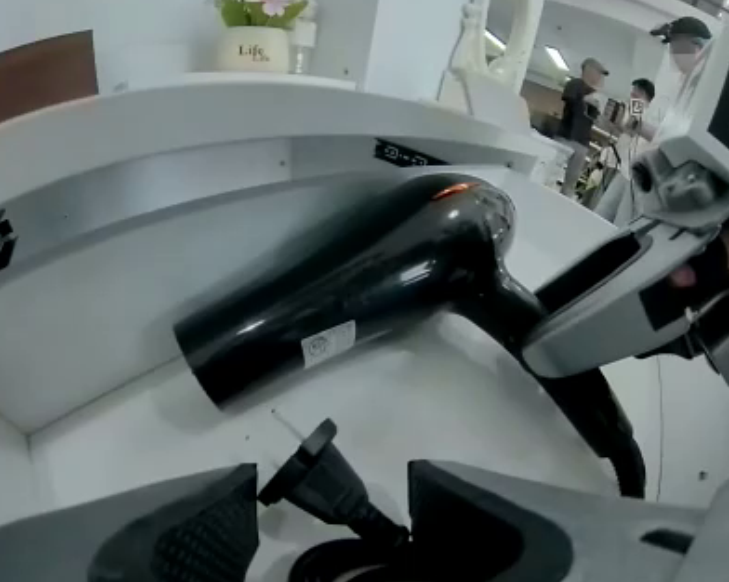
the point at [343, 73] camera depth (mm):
517
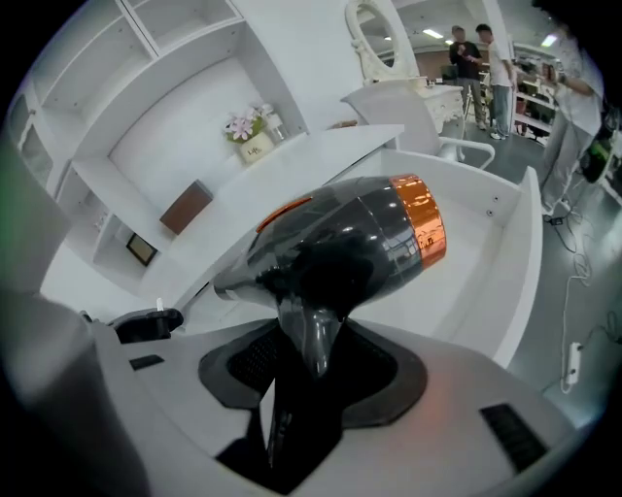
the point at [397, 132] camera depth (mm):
229
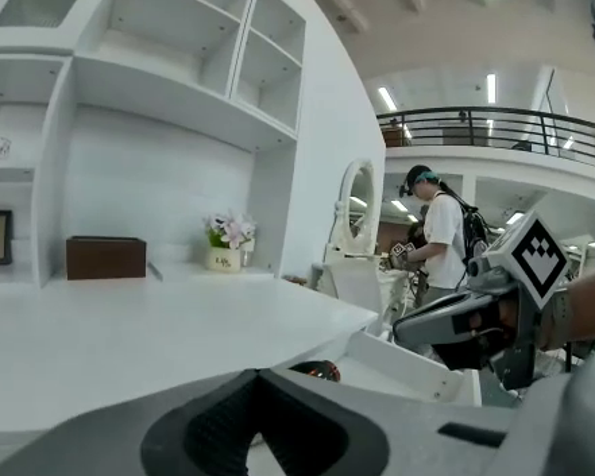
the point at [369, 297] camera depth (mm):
869
